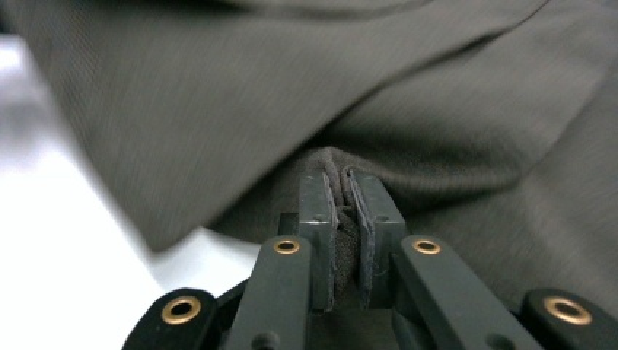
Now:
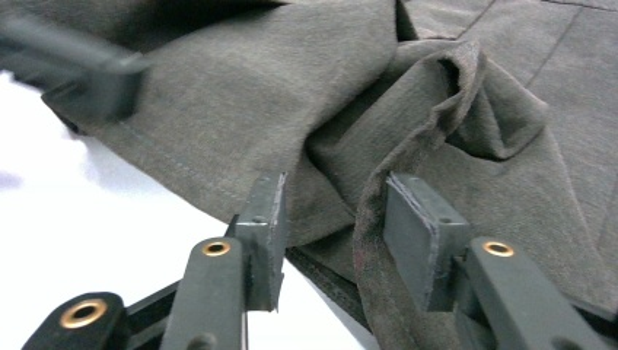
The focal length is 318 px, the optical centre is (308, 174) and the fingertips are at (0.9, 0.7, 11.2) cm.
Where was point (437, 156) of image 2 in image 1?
[494, 167]
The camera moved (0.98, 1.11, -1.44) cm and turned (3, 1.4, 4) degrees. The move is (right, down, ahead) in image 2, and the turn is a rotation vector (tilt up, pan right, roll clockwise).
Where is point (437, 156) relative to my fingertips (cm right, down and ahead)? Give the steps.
Match in image 1: (494, 167)
Lens distortion: small
With the camera's turn undone = (494, 167) rotated by (-3, -1.4, -4) degrees = (483, 171)
Shift in x = 483 − 437 = 46 px
Pixels from centre = 483 − 308 = 175 px
Depth = (focal length × move right − pixels from centre × move ahead) / shift = (318 × 0.98 − 175 × (-1.44)) / 46 = (311.64 − (-252)) / 46 = 563.64 / 46 = 12.3 cm
Right of the camera = (x − centre x) × depth / focal length = (437 − 308) × 12.3 / 318 = 5.0 cm
Down from the camera = (y − centre y) × depth / focal length = (156 − 174) × 12.3 / 318 = -0.7 cm
Offset = (right, down, depth) − fingertips = (5.0, -0.7, 12.3) − (0.9, 0.7, 11.2) = (4.1, -1.4, 1.1) cm
Between the fingers? maybe
